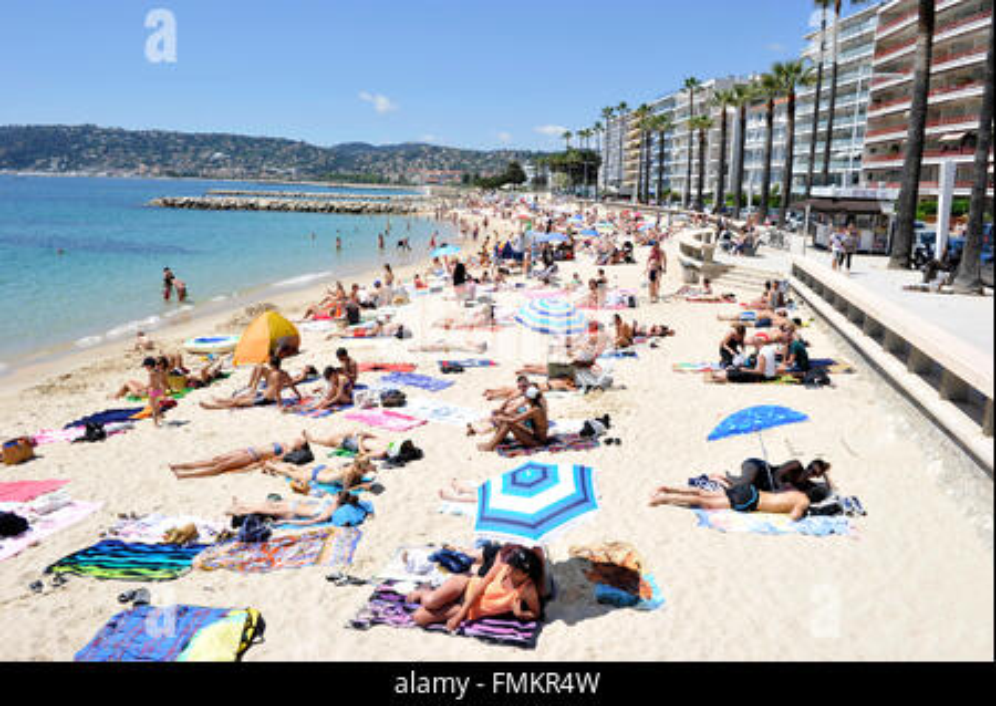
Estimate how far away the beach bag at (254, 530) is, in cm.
659.0
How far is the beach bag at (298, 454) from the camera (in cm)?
842.2
